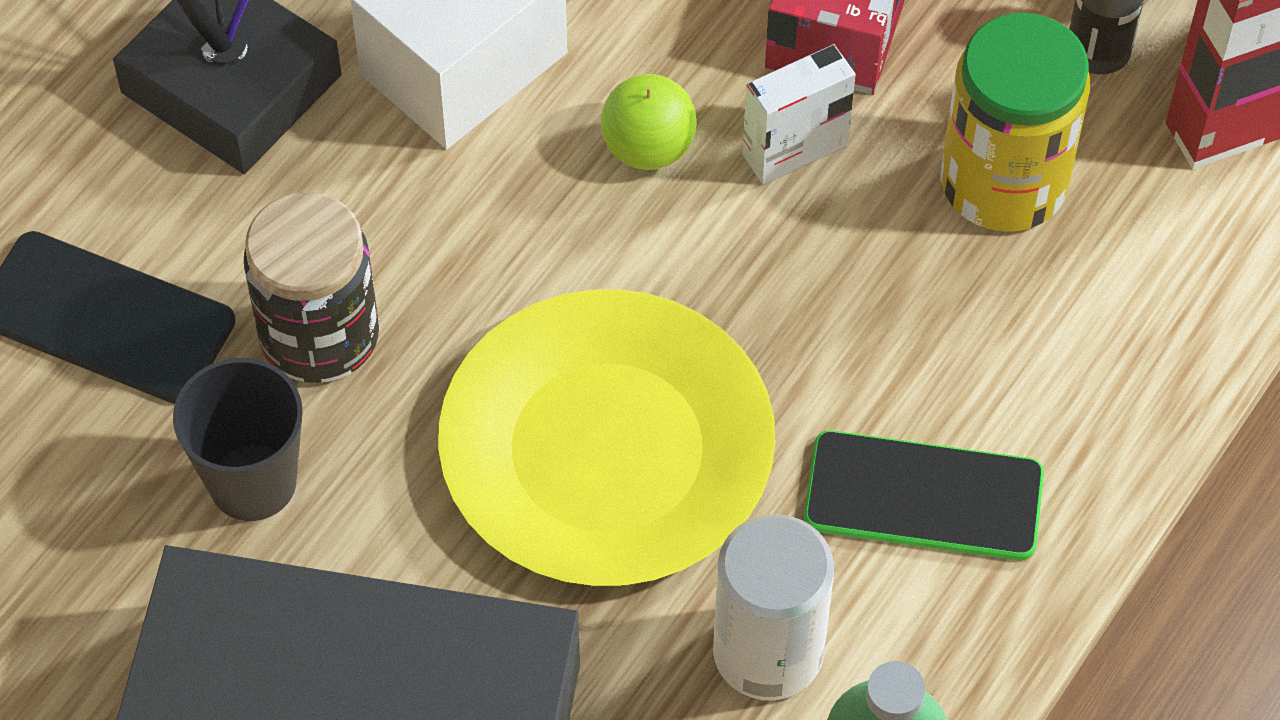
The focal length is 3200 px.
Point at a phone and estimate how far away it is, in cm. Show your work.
Location: (924, 495)
Edge pixels: (809, 478), (1039, 511)
Apparent size = √((1039 − 809)² + (511 − 478)²) = 232 px
Real size ≈ 14.2 cm
Distance = focal length × real size / apparent size = 3200 × 14.2 / 232 = 195.9 cm
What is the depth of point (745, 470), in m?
1.958
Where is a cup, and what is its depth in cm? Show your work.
Location: (242, 433)
Edge pixels: (209, 365), (288, 502)
Apparent size = √((288 − 209)² + (502 − 365)²) = 158 px
Real size ≈ 10.0 cm
Distance = focal length × real size / apparent size = 3200 × 10.0 / 158 = 202.5 cm
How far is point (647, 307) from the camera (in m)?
2.012
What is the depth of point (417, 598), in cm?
184.5
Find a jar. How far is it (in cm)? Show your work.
Location: (1015, 122)
Edge pixels: (950, 109), (1079, 135)
Apparent size = √((1079 − 950)² + (135 − 109)²) = 132 px
Real size ≈ 8.2 cm
Distance = focal length × real size / apparent size = 3200 × 8.2 / 132 = 198.8 cm
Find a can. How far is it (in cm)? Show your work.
Location: (772, 606)
Edge pixels: (716, 600), (828, 614)
Apparent size = √((828 − 716)² + (614 − 600)²) = 113 px
Real size ≈ 6.4 cm
Distance = focal length × real size / apparent size = 3200 × 6.4 / 113 = 181.2 cm
